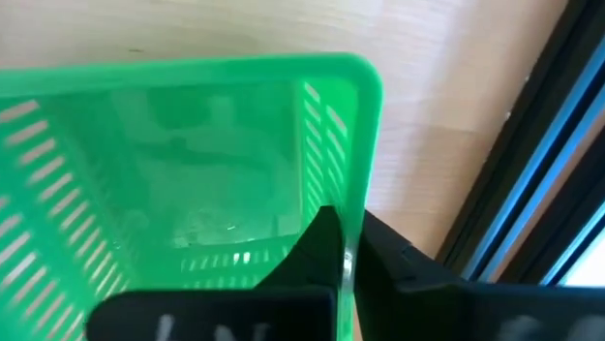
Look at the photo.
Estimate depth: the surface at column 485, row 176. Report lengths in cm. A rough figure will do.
Maybe 15 cm.
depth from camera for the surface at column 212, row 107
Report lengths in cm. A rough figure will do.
Around 12 cm.
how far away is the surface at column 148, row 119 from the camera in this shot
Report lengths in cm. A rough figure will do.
Its depth is about 12 cm.
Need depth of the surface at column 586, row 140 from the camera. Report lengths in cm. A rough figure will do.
Depth: 15 cm.
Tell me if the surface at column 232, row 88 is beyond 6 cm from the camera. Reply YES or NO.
YES
